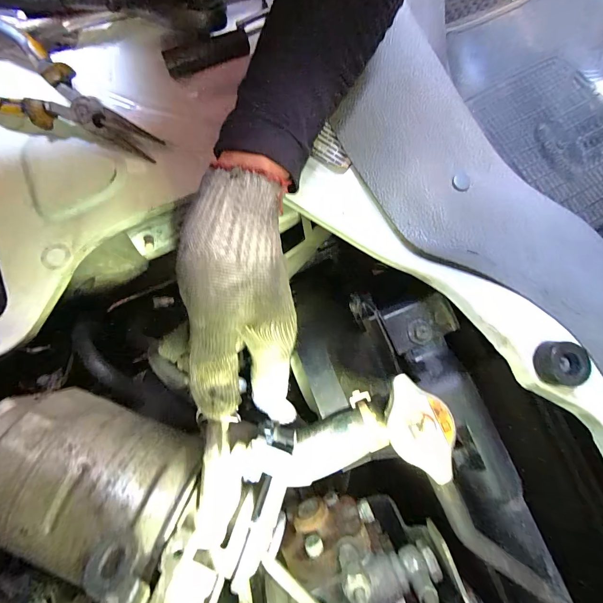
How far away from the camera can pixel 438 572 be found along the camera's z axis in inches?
10.07

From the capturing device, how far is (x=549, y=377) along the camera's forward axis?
20.1 cm

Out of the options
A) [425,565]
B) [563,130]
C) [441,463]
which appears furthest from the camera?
[563,130]

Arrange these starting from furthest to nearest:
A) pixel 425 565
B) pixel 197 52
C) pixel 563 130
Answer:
pixel 563 130 → pixel 197 52 → pixel 425 565

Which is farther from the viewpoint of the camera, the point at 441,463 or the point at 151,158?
the point at 151,158

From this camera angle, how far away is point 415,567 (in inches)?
10.26

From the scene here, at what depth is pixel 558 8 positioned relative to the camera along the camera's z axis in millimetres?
566

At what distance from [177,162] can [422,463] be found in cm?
28.4

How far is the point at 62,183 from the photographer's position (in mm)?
275

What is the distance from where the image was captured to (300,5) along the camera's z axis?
0.827 ft

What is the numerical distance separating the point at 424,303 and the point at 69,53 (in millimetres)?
400

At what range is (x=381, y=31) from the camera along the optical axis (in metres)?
0.24

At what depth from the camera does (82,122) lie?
263mm

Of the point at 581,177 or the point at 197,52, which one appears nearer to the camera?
the point at 197,52

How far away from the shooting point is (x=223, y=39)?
11.32 inches

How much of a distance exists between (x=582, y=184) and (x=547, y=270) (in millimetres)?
463

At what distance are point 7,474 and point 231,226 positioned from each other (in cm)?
17.4

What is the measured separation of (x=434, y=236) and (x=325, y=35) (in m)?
0.18

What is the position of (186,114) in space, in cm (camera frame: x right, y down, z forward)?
(-10.3, -16.9, 28.7)

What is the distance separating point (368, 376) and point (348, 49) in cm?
28.0

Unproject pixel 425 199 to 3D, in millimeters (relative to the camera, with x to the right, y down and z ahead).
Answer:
(102, -86, 274)

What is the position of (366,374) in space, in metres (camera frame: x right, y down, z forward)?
(0.061, 0.066, 0.326)

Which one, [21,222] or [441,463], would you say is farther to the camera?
[21,222]
